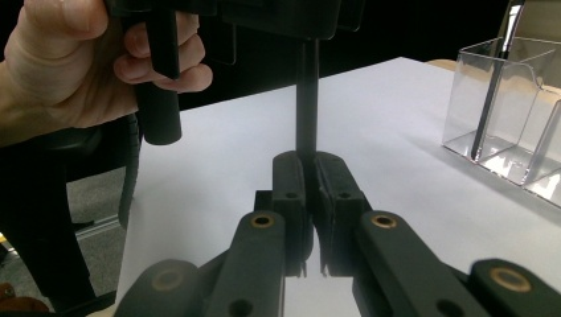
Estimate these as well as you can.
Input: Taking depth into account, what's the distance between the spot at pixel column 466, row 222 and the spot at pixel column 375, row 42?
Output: 82 centimetres.
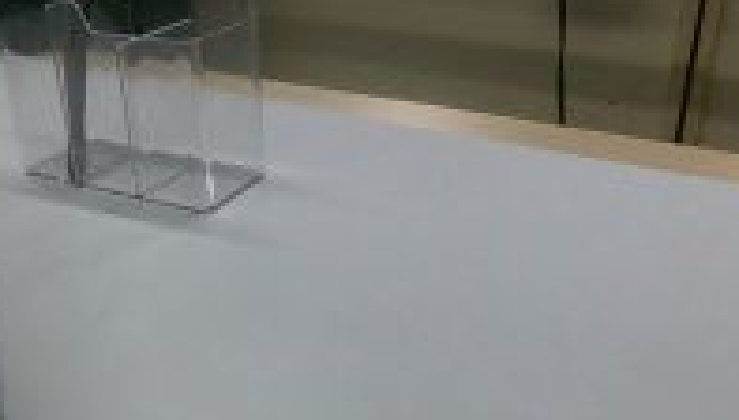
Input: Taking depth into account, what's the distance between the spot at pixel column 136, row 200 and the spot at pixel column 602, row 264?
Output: 23 centimetres.
